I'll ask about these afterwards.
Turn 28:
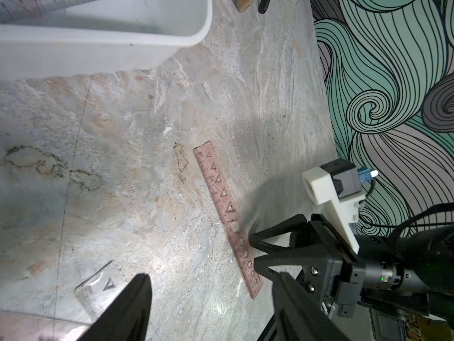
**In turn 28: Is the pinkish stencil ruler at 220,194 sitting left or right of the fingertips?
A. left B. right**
B

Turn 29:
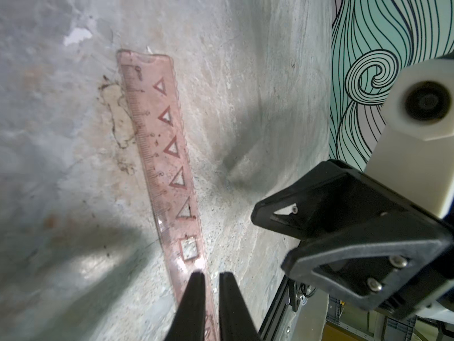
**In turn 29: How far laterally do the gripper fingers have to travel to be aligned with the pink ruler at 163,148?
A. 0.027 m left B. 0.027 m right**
A

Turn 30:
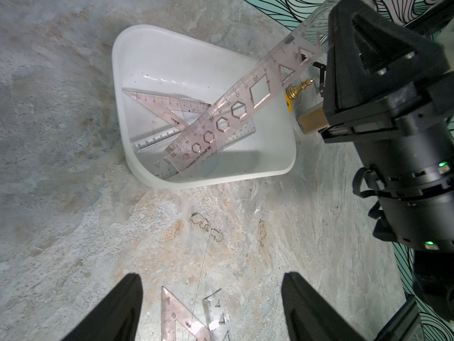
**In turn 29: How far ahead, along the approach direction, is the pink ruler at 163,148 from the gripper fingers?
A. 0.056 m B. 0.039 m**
B

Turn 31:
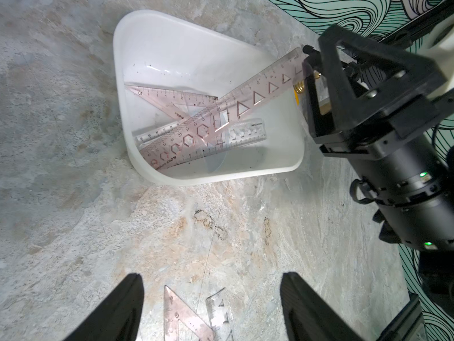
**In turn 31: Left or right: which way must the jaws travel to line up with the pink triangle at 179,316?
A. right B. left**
B

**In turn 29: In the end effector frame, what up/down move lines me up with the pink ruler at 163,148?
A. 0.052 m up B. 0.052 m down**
A

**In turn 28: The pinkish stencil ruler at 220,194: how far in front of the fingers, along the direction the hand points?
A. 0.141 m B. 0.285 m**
A

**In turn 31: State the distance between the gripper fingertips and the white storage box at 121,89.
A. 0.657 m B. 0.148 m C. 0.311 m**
B

